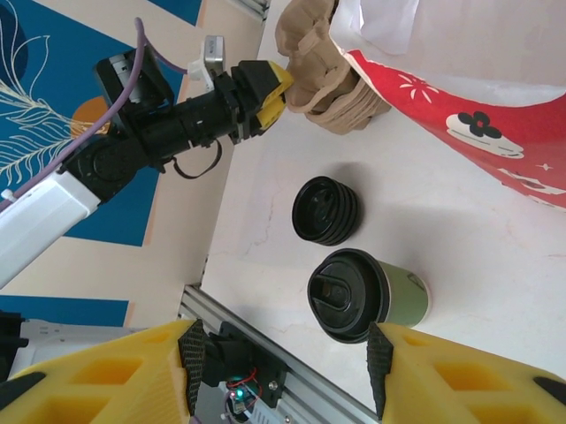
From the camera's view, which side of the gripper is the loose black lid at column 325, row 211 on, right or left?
Right.
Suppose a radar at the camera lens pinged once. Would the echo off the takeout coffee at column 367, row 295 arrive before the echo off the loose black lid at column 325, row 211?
Yes.
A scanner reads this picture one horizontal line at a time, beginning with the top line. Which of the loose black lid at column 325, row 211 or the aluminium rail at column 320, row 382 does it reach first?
The loose black lid.
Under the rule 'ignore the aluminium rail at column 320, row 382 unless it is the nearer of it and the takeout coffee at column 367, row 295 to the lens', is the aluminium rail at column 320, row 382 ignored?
Yes.
